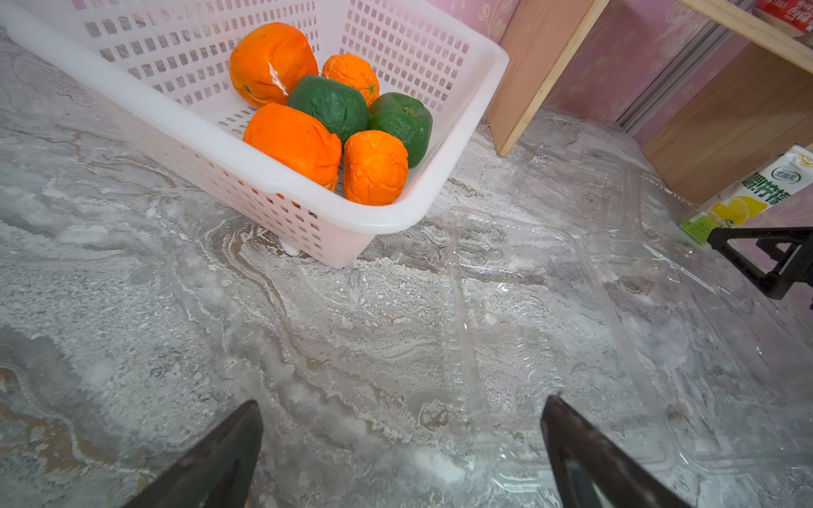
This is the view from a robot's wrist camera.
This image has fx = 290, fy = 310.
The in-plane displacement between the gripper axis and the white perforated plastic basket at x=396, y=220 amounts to 3 mm left and 37 mm up.
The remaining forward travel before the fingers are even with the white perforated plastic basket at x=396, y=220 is 69 mm.
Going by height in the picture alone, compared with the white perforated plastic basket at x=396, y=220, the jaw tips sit lower.
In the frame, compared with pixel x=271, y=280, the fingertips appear lower.
